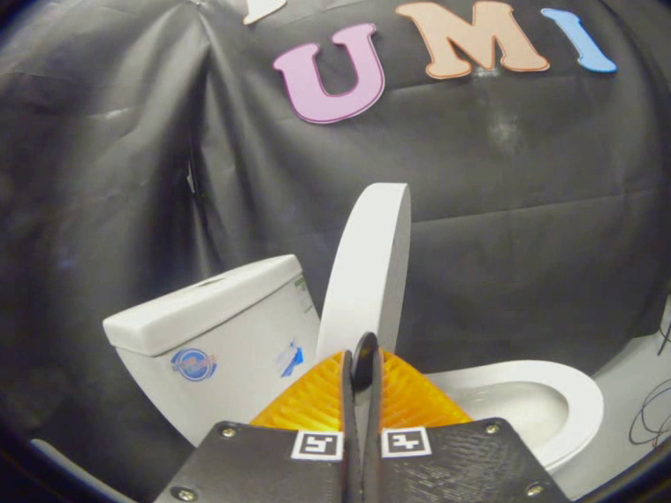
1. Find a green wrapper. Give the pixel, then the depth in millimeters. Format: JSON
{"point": null, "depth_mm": null}
2. Locate the tank and estimate the distance from the camera (millimeters). Format: JSON
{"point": [213, 338], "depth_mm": 268}
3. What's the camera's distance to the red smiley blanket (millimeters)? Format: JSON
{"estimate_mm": null}
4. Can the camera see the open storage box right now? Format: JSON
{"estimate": false}
